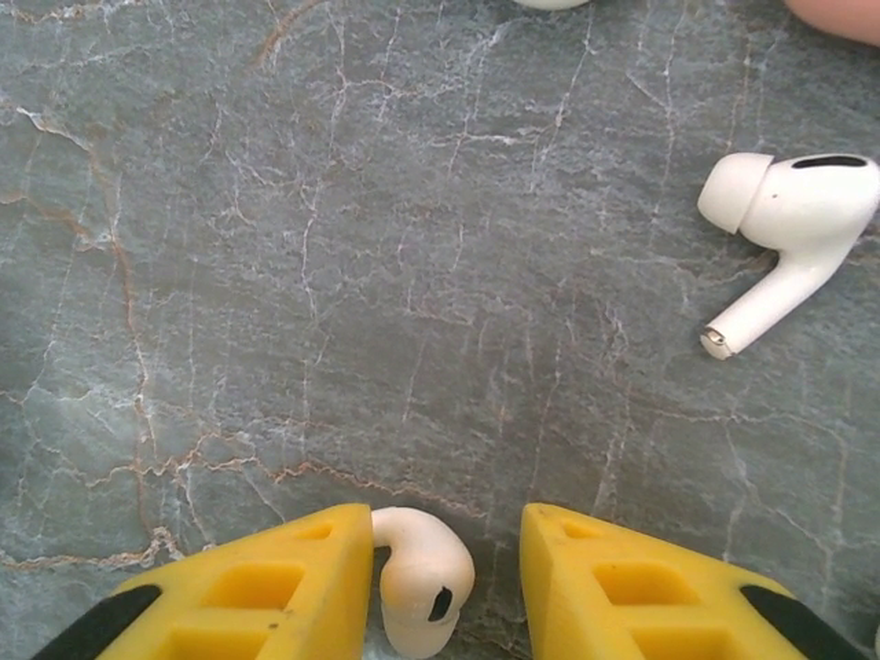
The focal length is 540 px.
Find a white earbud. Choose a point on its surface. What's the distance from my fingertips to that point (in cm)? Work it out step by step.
Where the fingertips would meet: at (447, 527), depth ≈ 9.3 cm
White earbud: at (420, 578), depth ≈ 8.4 cm
Forward = object depth − fingertip depth = 8.4 − 9.3 = -0.9 cm
Right of the fingertips ≈ -0.4 cm
Down from the fingertips ≈ 0.4 cm
Straight-line distance = √(forward² + right² + down²) = √((-0.9)² + (-0.4)² + 0.4²) = 1.1 cm
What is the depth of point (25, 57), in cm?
12.4
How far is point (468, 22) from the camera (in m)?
0.10
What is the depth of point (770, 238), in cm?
8.0
